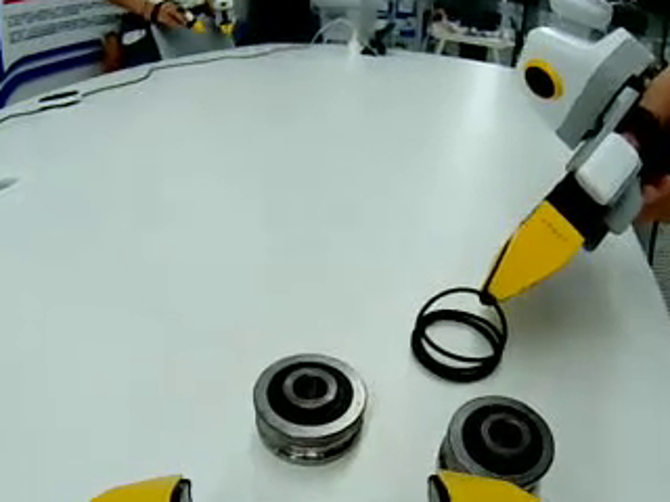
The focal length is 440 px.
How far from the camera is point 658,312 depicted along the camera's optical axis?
0.772 feet

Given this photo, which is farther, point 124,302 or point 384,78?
point 384,78

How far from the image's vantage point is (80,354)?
7.29 inches

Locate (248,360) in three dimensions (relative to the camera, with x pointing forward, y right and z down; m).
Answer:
(0.193, -0.039, 0.050)

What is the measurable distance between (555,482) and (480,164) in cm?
35.9

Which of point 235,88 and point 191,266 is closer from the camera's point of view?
point 191,266

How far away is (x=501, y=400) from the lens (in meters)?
0.156

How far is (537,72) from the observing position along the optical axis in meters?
0.229

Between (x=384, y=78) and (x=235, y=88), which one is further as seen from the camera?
(x=384, y=78)

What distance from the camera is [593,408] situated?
17.1 centimetres

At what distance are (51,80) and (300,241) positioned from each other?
96.50 inches

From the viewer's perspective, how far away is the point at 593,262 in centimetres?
28.4

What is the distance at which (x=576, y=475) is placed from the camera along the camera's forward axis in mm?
142

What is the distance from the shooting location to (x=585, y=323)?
8.88 inches

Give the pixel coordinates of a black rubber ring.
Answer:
(457, 335)

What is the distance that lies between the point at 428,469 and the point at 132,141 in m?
0.485

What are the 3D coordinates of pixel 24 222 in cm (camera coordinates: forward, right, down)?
(30.1, -25.6, -2.7)

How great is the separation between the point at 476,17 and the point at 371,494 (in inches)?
220.36
